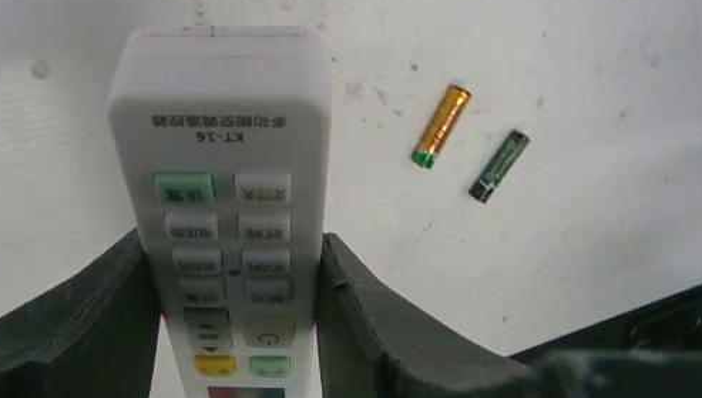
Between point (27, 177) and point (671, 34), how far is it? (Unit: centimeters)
36.4 cm
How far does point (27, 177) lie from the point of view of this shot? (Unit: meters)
0.219 m
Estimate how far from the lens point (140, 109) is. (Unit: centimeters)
8.8 cm
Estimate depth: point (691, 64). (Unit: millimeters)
413 mm
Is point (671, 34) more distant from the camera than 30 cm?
yes
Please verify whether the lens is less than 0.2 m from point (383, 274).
no
